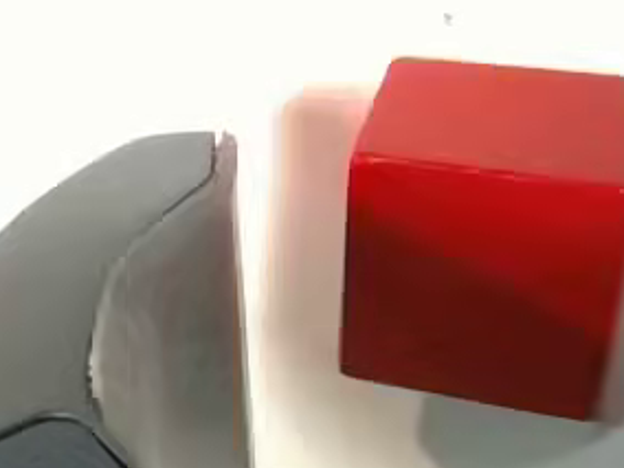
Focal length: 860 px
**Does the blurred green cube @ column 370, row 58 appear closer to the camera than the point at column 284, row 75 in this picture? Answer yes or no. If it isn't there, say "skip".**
skip

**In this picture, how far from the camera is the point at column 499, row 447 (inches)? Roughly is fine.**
Around 7 inches

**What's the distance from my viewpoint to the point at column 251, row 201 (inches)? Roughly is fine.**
Around 7 inches

